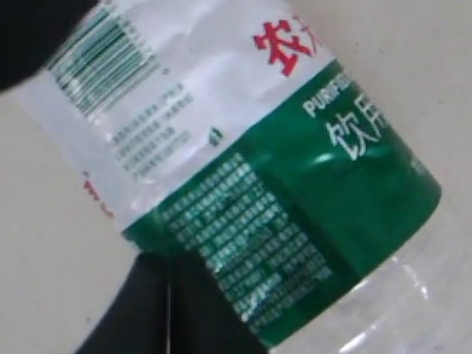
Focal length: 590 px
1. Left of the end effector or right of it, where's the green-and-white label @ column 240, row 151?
right
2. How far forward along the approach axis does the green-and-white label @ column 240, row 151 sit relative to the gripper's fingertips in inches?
0.3
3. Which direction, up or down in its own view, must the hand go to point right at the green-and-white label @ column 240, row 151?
up
